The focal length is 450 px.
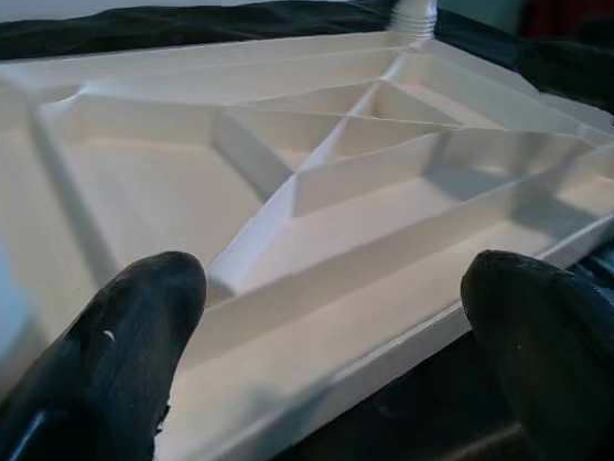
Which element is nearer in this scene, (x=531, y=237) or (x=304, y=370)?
(x=304, y=370)

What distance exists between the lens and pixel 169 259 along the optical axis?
9.0 cm

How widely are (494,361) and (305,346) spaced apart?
9.4cm

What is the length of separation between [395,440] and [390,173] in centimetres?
14.4

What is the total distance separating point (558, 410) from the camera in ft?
0.23

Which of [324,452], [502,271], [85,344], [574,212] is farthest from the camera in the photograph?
[574,212]

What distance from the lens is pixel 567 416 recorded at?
7.0 cm

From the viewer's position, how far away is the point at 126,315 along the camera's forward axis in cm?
6.8

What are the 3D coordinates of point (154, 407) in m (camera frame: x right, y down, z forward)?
(-0.026, 0.030, 0.076)

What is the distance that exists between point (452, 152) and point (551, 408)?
231 millimetres

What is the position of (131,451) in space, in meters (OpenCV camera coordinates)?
(-0.026, 0.033, 0.067)

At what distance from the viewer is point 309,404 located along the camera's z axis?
0.15 metres

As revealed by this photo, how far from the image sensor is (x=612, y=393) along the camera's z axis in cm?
6.2

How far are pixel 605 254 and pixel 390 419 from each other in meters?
0.18

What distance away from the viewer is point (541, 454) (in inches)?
2.99

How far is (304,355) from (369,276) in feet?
0.15

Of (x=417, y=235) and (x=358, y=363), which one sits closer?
(x=358, y=363)

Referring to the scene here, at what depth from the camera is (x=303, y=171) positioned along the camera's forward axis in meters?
0.22

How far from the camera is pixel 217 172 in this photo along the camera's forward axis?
0.820 feet

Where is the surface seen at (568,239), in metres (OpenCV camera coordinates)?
(0.131, 0.005, 0.227)

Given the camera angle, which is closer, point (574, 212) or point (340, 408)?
point (340, 408)

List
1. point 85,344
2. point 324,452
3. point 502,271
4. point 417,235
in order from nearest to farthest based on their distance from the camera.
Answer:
point 85,344
point 502,271
point 324,452
point 417,235

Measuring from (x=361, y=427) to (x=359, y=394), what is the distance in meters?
0.01
